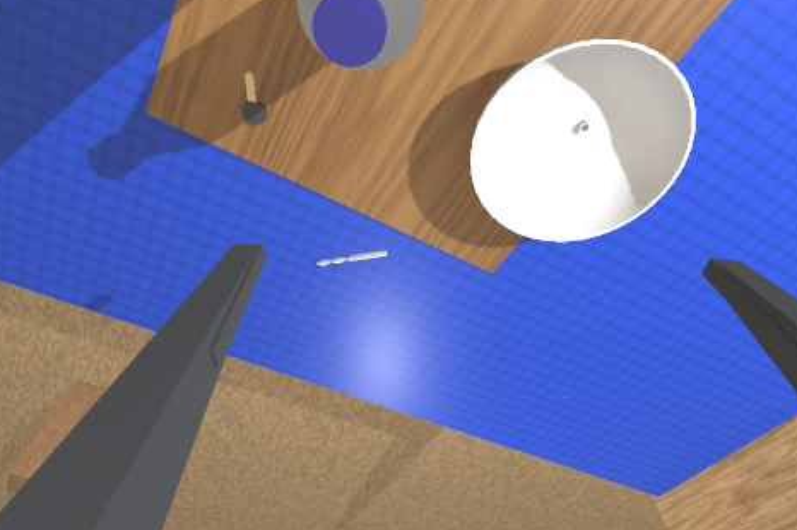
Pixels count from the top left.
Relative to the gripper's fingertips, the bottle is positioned 4 centimetres to the left, 4 centimetres up and 10 centimetres forward.
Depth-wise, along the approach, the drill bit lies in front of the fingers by 31 centimetres.
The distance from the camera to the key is 40 centimetres.
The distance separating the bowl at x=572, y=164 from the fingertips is 36 centimetres.
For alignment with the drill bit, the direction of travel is left.
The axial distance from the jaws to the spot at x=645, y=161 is 28 centimetres.
